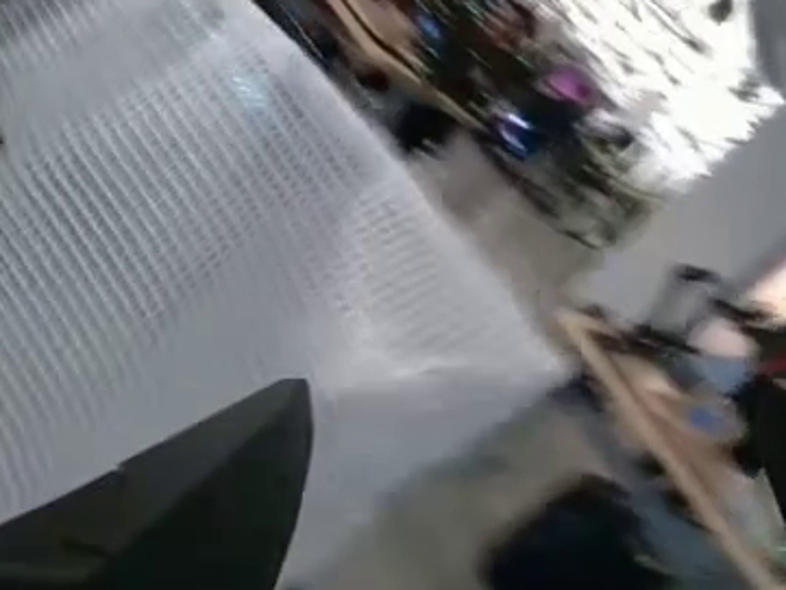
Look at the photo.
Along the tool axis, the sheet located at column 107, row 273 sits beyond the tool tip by 58 millimeters.
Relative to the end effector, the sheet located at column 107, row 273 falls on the left.
